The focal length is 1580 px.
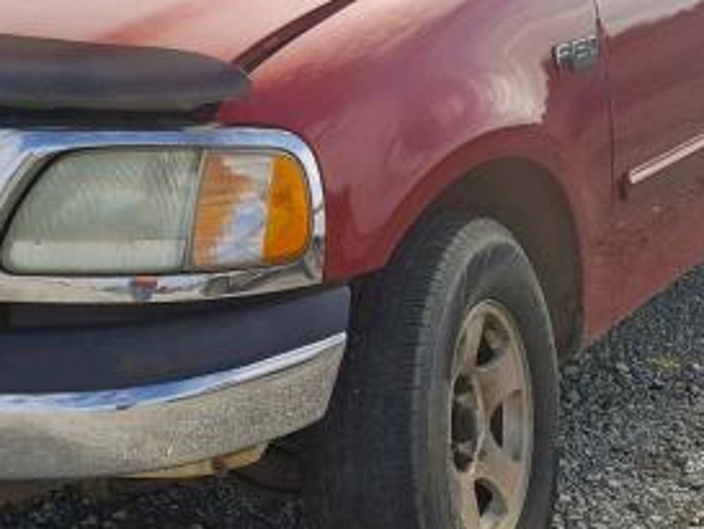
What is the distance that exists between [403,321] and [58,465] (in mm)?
701

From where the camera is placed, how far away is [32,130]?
2424 mm

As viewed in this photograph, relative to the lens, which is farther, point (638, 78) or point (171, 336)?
point (638, 78)

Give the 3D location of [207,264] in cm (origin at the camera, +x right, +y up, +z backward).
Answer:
(-23, 0, -252)

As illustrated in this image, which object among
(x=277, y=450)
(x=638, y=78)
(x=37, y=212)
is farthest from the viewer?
(x=638, y=78)

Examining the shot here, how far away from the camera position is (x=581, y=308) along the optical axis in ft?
11.8

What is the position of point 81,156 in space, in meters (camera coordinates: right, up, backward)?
(-0.43, 0.17, -2.46)

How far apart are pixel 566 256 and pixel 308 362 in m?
1.10

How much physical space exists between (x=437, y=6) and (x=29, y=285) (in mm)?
974

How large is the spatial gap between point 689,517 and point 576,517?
265mm

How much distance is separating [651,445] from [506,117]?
1.49 meters

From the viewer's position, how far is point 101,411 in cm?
242

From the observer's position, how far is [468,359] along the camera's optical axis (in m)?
3.07

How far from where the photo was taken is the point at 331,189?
2623 millimetres

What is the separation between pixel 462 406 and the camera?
310 cm

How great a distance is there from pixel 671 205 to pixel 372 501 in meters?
1.49

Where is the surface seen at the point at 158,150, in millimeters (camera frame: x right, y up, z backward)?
(-307, 180, -2495)

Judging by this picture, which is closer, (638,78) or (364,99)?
(364,99)

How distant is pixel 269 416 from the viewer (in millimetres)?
2572

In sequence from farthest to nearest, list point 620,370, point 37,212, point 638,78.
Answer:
point 620,370, point 638,78, point 37,212

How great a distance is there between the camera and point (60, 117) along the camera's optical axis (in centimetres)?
247

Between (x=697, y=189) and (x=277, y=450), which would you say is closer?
(x=277, y=450)

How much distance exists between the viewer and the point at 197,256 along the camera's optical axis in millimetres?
2518
